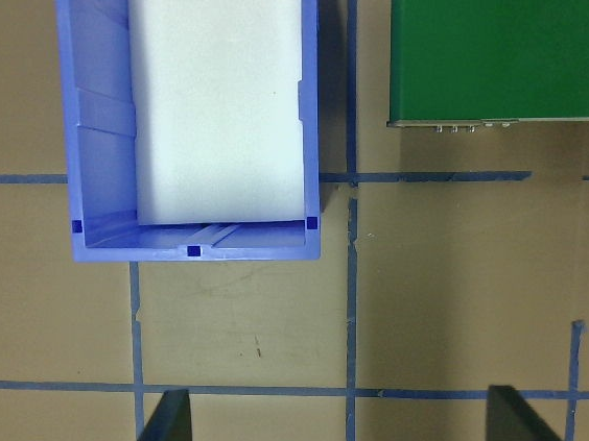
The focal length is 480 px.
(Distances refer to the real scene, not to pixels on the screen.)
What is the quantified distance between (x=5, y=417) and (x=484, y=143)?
627 millimetres

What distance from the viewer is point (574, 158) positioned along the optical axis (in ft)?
1.614

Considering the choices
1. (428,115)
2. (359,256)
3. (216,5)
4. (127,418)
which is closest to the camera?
(428,115)

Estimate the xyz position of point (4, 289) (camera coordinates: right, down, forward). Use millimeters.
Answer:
(-331, 79, 554)

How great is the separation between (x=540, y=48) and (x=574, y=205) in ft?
0.570

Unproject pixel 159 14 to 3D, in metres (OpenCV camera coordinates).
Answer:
(-0.133, -0.203, 0.478)

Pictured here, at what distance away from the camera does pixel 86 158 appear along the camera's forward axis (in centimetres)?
40.2

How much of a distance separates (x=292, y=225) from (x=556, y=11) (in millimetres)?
302

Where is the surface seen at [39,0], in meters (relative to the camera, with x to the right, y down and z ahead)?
(-0.270, -0.233, 0.515)

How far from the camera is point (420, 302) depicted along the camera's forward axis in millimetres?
520

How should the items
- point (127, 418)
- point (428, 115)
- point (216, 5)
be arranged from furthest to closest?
1. point (127, 418)
2. point (216, 5)
3. point (428, 115)

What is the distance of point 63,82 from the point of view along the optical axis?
386 millimetres

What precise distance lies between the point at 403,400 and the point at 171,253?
0.314 m

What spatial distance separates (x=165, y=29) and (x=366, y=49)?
201mm

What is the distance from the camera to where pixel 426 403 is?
0.531m

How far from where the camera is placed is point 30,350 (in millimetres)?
560

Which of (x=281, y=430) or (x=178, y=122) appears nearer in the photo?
(x=178, y=122)

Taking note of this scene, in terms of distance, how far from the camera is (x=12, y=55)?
1.717ft

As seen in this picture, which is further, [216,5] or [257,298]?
[257,298]

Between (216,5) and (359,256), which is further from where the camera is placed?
(359,256)

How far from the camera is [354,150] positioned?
0.507 m

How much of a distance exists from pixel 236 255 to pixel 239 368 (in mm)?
211

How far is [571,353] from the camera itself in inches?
20.22
